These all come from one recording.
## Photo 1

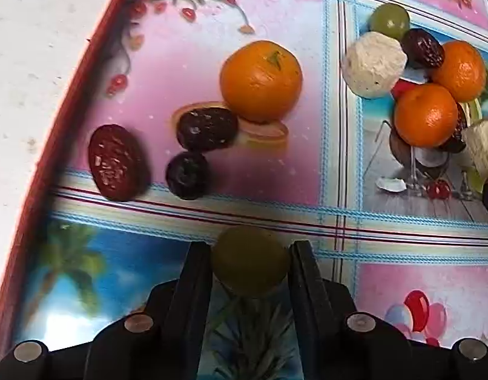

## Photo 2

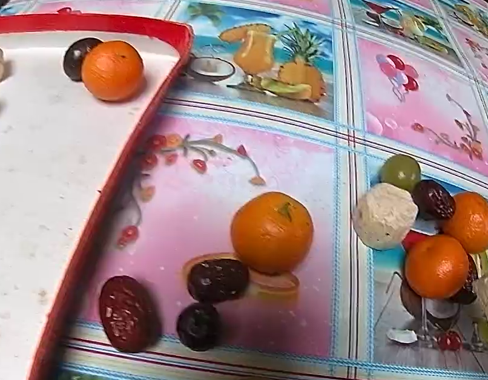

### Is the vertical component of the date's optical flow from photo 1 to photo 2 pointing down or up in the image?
Down

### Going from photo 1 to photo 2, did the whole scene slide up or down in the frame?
Down

